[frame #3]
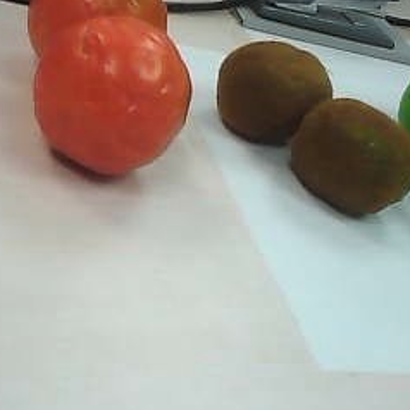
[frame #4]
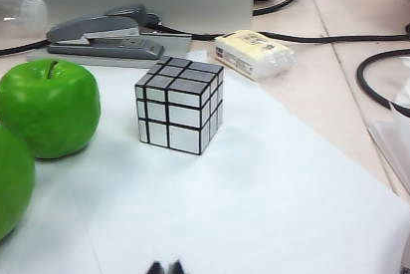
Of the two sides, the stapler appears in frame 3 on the right.
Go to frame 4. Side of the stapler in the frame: left.
